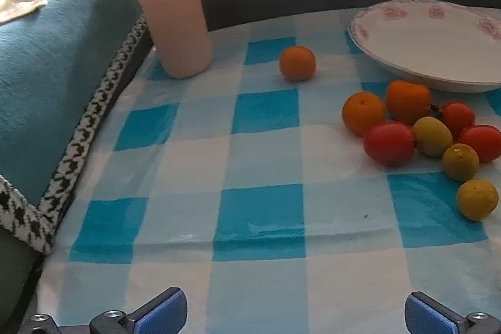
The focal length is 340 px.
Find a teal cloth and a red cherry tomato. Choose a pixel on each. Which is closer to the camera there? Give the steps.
Teal cloth: pixel (39, 67), depth ≈ 18.5 cm
Red cherry tomato: pixel (389, 145), depth ≈ 20.8 cm
Compare the depths: 18.5 < 20.8
Answer: teal cloth
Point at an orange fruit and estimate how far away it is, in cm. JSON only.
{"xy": [363, 110], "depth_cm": 22.8}
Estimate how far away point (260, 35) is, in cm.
36.1
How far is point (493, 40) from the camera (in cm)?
28.1
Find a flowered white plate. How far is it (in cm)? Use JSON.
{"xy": [444, 46], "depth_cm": 29.4}
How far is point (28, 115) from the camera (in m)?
0.178
